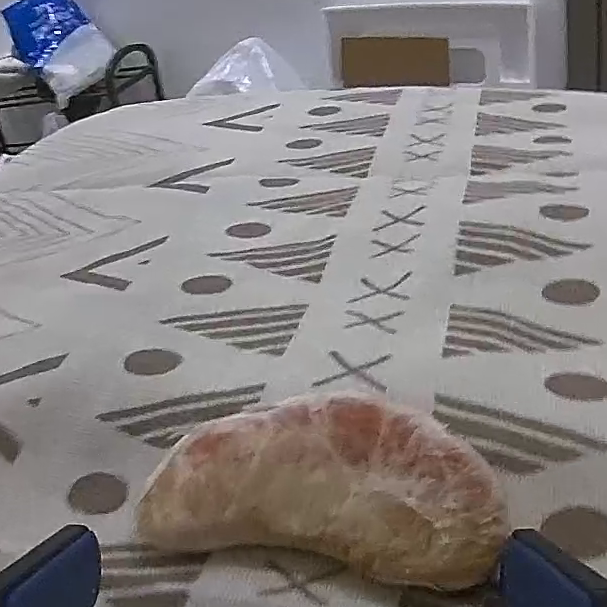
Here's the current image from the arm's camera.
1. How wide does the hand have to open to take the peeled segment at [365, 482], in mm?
roughly 35 mm
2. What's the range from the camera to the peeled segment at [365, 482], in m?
roughly 0.155 m
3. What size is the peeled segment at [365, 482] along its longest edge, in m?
roughly 0.076 m
